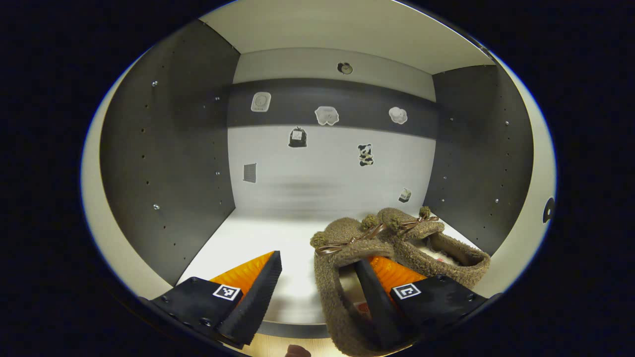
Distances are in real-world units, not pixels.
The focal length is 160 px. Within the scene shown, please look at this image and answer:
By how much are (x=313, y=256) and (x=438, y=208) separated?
360mm

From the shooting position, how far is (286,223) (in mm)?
315

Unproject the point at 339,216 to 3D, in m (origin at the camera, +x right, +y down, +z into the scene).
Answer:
(0.054, 0.098, 0.374)

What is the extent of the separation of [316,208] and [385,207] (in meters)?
0.183

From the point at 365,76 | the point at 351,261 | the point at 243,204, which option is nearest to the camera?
the point at 351,261

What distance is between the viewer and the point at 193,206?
0.617ft

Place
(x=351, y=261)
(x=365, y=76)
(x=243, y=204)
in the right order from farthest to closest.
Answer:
(x=243, y=204), (x=365, y=76), (x=351, y=261)

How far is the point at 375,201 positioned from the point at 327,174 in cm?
15.1

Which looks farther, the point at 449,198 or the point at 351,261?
the point at 449,198

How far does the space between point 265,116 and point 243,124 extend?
0.051m

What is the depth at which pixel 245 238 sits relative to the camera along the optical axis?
249 millimetres

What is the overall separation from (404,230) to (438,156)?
0.309 metres

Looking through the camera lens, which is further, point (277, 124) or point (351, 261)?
point (277, 124)

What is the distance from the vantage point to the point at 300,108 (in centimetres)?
28.7

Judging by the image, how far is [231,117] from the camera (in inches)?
10.96

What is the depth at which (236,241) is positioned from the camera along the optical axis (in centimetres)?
23.8

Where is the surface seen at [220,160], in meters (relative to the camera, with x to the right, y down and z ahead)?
(-0.194, -0.047, 0.274)

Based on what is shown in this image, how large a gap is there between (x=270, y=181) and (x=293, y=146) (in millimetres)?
104

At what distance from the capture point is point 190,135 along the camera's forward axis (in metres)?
0.171

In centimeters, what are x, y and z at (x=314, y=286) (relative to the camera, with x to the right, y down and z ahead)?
(-0.2, 15.3, 16.1)

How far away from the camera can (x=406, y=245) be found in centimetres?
15.6

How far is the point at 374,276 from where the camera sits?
91 mm

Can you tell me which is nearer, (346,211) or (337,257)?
(337,257)
